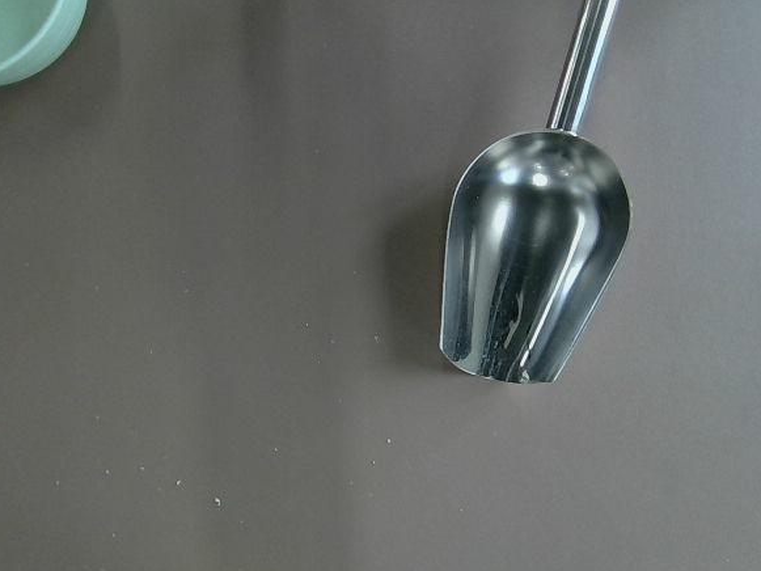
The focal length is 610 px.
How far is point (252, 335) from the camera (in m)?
0.375
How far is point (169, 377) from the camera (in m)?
0.377
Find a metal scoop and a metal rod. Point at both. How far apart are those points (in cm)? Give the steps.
Metal scoop: pixel (541, 204), depth ≈ 34.7 cm
Metal rod: pixel (596, 16), depth ≈ 31.5 cm
Offset in the image plane ≈ 9.6 cm
Depth offset = 34.7 − 31.5 = 3.2 cm
Distance = √(offset in the image plane² + depth offset²) = √(9.6² + 3.2²) = 10.1 cm
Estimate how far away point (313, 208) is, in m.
0.372
